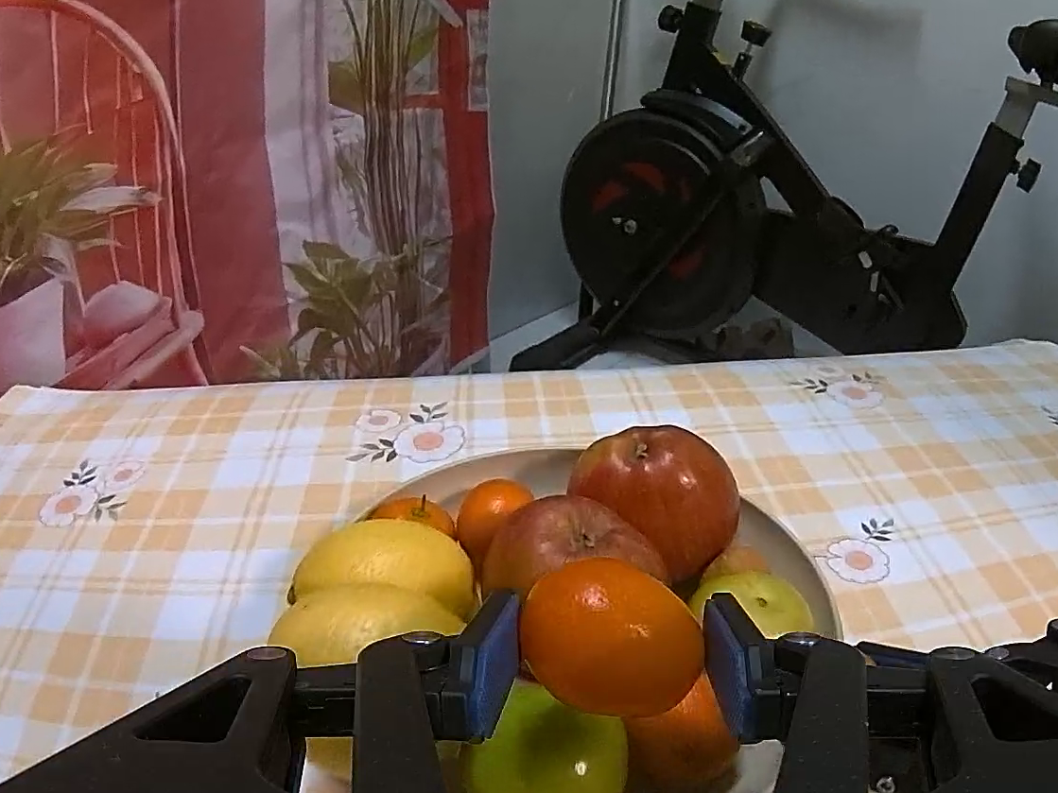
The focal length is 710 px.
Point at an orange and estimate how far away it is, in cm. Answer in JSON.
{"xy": [615, 646], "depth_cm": 13.7}
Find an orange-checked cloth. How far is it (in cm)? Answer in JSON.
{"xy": [95, 548], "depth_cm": 28.0}
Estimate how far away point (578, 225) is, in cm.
145.8
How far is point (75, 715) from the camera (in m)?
0.203
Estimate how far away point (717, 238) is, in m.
1.278
